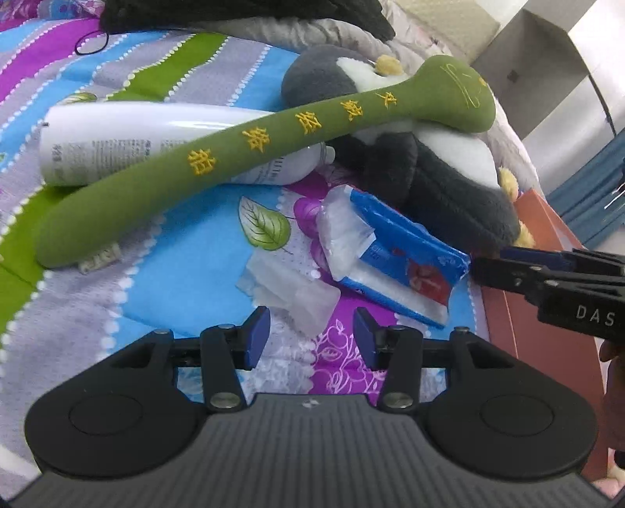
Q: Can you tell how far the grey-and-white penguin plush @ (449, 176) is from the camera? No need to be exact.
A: 24 centimeters
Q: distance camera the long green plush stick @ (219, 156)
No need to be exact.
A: 16 centimeters
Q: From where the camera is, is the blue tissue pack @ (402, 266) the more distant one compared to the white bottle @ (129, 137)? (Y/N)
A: Y
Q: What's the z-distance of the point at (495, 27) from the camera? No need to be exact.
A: 119 centimeters
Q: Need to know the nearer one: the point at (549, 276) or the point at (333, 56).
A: the point at (549, 276)
